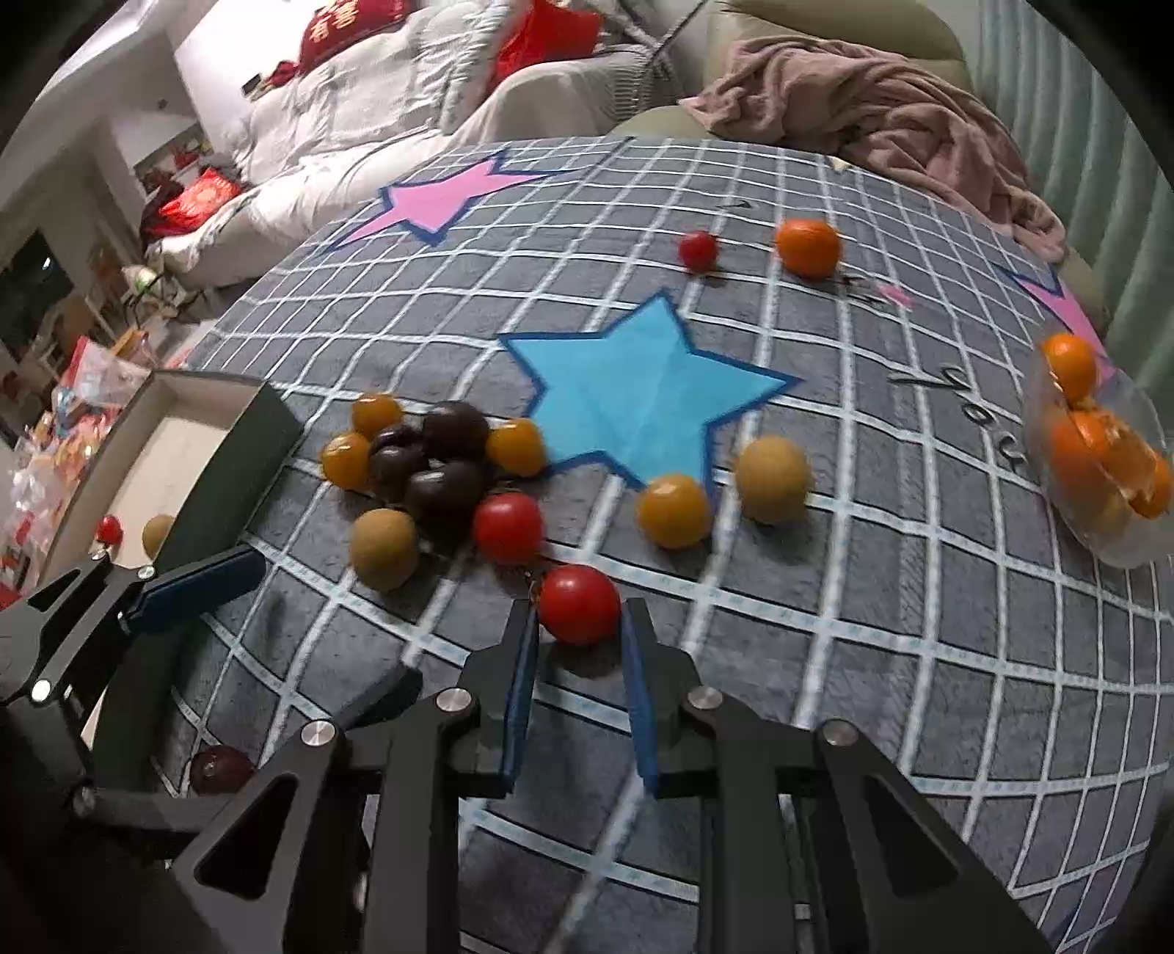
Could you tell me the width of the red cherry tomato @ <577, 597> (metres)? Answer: Something like 0.022 metres.
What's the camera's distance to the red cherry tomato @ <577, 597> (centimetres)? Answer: About 11.4 centimetres.
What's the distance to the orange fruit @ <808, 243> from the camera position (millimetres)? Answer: About 181 millimetres from the camera.
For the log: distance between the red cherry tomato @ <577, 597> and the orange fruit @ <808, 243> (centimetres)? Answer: That's roughly 20.8 centimetres.
